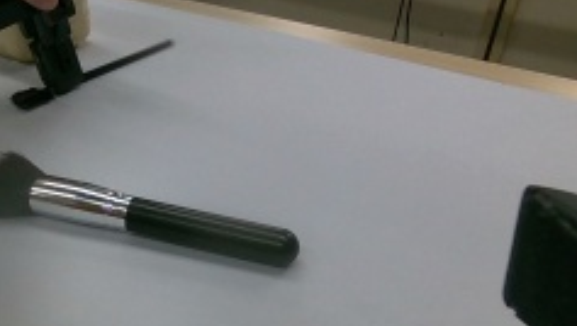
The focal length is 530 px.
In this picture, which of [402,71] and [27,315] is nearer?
[27,315]

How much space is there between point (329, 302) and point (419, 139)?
0.158 m

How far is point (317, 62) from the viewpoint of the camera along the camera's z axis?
1.478 feet

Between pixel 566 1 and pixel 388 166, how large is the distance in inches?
50.24

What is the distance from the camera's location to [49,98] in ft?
1.166

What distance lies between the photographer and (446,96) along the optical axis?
410 mm

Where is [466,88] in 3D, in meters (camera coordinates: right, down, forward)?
(0.130, -0.056, 0.424)

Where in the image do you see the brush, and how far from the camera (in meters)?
(154, 220), 0.239 meters

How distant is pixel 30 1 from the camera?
0.973 ft

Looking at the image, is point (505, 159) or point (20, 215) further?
point (505, 159)

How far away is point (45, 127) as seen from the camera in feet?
1.068

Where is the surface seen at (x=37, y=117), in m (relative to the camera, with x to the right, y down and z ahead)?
(-0.169, -0.031, 0.335)

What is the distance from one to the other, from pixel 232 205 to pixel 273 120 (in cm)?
9.8

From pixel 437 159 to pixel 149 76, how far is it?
0.217 meters

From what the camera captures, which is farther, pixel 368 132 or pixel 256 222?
pixel 368 132

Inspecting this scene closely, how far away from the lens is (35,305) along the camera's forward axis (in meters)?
0.204

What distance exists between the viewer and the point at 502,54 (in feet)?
4.898

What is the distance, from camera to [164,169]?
29.7 centimetres
